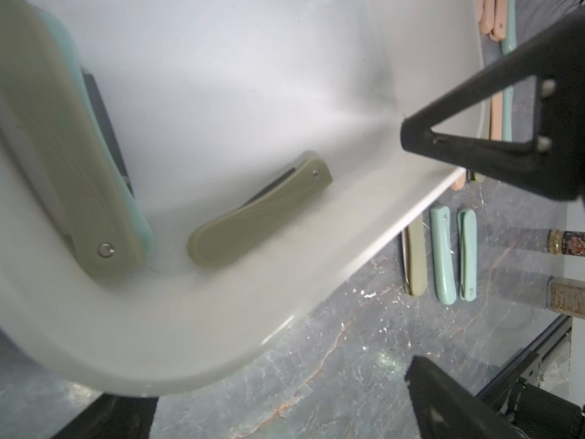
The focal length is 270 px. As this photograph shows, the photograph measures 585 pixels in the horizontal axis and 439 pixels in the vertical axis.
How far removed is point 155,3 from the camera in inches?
4.80

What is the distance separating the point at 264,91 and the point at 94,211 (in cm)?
10.6

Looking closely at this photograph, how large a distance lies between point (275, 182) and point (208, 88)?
0.059m

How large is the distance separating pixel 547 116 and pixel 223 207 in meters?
0.149

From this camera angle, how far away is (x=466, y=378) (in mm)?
329

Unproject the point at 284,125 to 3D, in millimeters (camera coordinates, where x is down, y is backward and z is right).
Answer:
(-54, -163, -6)

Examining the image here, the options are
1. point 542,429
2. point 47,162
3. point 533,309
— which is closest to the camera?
point 47,162

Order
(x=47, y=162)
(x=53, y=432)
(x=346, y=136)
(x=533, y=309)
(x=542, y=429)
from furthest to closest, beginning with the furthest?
(x=533, y=309), (x=542, y=429), (x=346, y=136), (x=53, y=432), (x=47, y=162)

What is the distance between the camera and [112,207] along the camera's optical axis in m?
0.103

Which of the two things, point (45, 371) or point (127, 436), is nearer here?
point (127, 436)

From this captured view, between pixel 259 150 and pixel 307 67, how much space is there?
0.062m

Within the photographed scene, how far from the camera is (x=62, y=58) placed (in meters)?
0.095

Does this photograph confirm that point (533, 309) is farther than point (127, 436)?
Yes

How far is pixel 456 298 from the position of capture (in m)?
0.305

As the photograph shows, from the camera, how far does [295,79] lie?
16.6cm

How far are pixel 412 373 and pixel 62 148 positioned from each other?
0.147 metres

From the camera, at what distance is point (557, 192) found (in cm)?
11.9

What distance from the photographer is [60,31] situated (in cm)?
10.1

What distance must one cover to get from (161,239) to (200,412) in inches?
3.78

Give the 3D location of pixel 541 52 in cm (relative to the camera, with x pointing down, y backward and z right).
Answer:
(-6.0, -10.5, 9.5)

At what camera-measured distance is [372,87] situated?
0.203m

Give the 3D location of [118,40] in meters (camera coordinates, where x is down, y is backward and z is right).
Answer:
(-0.075, -0.115, -0.078)
